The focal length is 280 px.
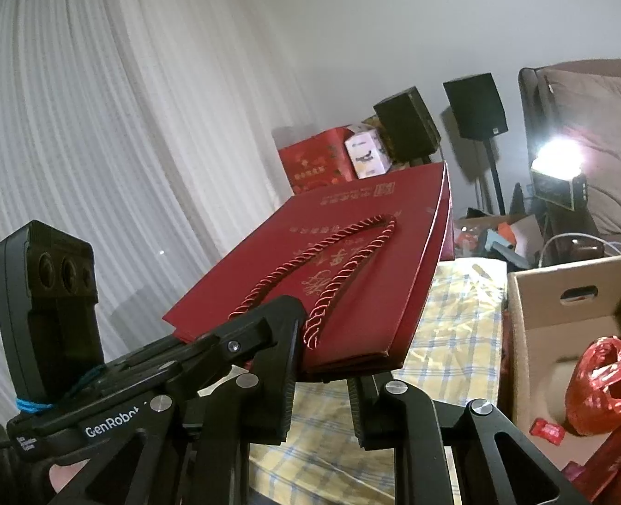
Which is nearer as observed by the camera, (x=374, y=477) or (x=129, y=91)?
(x=374, y=477)

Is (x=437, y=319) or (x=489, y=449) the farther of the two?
(x=437, y=319)

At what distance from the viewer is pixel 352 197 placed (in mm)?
198

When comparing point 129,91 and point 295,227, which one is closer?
point 295,227

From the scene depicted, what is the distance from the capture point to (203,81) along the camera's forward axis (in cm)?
73.5

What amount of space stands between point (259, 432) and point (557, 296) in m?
0.437

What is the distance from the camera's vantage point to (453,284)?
16.08 inches

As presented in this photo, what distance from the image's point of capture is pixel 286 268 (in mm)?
153

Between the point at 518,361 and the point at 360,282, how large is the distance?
0.225 meters

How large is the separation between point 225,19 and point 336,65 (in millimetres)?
539

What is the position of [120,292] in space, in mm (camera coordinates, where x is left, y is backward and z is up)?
(518, -645, -106)

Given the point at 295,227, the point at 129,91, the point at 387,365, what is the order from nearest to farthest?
the point at 387,365 → the point at 295,227 → the point at 129,91

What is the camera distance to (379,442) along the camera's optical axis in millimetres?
63

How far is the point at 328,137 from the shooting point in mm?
870

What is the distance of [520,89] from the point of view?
2.406ft

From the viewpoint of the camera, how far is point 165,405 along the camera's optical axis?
0.063 meters

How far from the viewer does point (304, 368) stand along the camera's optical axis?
0.306 ft

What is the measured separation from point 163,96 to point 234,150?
290mm

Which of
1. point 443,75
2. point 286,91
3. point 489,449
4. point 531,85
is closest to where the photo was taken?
point 489,449

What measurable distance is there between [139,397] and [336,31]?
1.378 metres

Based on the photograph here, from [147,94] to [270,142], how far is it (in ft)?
1.550

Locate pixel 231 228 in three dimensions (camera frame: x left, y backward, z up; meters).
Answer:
(0.224, -0.779, 0.068)

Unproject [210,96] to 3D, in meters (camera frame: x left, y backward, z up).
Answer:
(0.318, -0.758, 0.489)
